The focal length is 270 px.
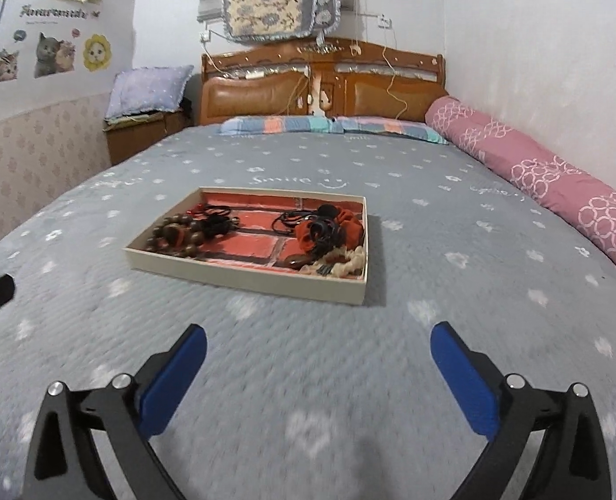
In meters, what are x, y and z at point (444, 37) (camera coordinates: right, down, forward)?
(1.021, -1.618, 1.399)

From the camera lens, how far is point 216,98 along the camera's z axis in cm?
163.3

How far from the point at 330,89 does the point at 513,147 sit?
1.24m

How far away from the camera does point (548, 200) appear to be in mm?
574

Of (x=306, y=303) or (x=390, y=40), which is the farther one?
(x=390, y=40)

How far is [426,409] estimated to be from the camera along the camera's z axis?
0.605 ft

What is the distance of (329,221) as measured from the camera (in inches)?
13.68

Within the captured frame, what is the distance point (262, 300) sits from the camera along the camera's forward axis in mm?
302

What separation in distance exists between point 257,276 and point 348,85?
5.769 ft

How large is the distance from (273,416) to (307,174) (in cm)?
62.1

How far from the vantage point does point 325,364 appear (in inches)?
9.14

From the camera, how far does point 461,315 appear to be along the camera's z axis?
272 millimetres

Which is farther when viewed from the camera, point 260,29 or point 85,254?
point 260,29

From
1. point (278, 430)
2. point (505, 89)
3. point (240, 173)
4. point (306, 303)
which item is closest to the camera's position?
point (278, 430)

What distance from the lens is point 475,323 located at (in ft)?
0.85

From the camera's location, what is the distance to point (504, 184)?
2.461 ft

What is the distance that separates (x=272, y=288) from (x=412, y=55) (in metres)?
2.05

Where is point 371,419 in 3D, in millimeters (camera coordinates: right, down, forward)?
(50, 136, 183)

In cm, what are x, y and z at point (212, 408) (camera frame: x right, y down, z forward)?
(-8.0, 13.1, 18.8)

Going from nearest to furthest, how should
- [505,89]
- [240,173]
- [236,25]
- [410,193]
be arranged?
[410,193], [240,173], [505,89], [236,25]

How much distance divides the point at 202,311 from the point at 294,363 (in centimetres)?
12.2

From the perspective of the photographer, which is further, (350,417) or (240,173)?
(240,173)

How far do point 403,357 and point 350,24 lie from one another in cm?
210.8
